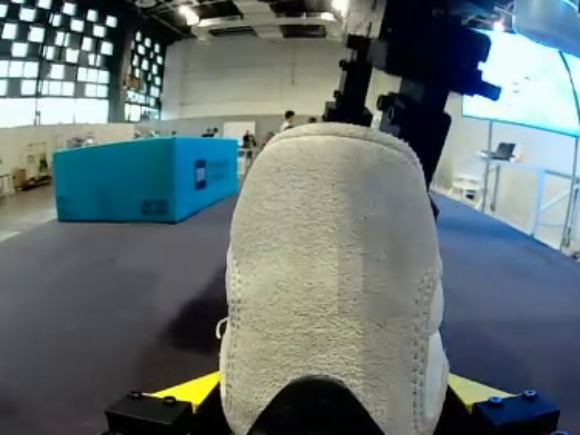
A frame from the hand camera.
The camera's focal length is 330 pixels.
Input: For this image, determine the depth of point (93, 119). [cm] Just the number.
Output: 575.4
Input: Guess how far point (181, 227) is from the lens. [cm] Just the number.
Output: 48.8
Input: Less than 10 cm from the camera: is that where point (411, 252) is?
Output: yes
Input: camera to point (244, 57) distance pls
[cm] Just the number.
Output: 686.0
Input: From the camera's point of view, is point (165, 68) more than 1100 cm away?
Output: no
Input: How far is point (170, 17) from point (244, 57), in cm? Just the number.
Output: 208.0
